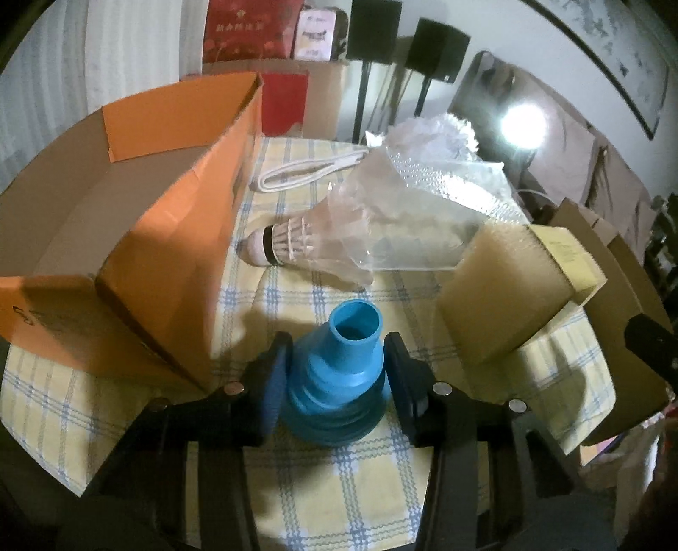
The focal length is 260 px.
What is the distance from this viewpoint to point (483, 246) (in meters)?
0.131

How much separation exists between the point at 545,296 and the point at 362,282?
0.115m

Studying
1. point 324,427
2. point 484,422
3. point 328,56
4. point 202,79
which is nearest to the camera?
point 484,422

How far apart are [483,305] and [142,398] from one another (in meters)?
0.204

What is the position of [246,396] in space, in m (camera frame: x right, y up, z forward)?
(-0.029, -0.040, 0.073)

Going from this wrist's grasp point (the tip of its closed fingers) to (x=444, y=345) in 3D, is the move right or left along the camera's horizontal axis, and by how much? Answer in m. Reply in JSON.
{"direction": "right", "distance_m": 0.071}

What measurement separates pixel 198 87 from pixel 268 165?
13.9 centimetres

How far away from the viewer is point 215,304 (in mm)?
143

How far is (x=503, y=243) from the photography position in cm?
12.0

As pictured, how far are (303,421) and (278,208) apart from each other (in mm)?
173

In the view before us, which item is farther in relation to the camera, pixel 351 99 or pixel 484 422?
pixel 351 99

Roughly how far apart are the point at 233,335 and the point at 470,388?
0.148 m

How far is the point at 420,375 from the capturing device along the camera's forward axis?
85 mm

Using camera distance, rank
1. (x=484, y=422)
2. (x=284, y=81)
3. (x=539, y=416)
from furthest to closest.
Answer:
(x=284, y=81), (x=539, y=416), (x=484, y=422)

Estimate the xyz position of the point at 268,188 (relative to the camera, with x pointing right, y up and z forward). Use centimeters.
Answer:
(-6.4, 7.9, 23.1)

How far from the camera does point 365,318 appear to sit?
0.322 feet

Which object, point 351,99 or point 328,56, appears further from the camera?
point 351,99

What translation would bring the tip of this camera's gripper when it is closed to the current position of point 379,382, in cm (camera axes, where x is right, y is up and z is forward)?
(1.8, -1.0, -3.0)

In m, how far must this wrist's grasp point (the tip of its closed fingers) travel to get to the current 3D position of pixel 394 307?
0.057

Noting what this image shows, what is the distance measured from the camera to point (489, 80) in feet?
2.256

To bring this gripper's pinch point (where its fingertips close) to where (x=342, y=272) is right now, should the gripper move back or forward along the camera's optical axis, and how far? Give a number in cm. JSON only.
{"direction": "forward", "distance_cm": 3.7}

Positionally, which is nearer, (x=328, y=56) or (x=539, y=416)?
(x=539, y=416)

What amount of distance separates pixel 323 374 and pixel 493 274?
0.107 m

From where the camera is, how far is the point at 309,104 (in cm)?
57.6

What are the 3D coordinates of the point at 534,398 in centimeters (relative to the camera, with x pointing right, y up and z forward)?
(14.4, -9.1, 13.4)

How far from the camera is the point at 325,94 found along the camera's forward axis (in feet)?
1.847

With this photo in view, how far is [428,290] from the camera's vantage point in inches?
7.30
